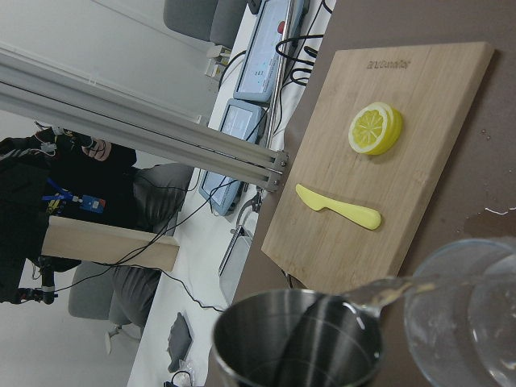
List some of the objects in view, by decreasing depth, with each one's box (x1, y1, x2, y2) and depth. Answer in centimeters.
gray chair: [164, 0, 247, 48], 188.4 cm
gray chair: [69, 164, 194, 331], 140.6 cm
gray cloth: [168, 313, 192, 373], 104.1 cm
blue tablet device: [198, 99, 265, 215], 99.4 cm
blue tablet device: [234, 0, 306, 102], 98.3 cm
yellow lemon slice: [348, 102, 402, 155], 42.6 cm
yellow knife: [296, 184, 381, 230], 41.7 cm
wooden cutting board: [262, 43, 493, 293], 39.4 cm
clear glass cup: [405, 239, 516, 387], 14.8 cm

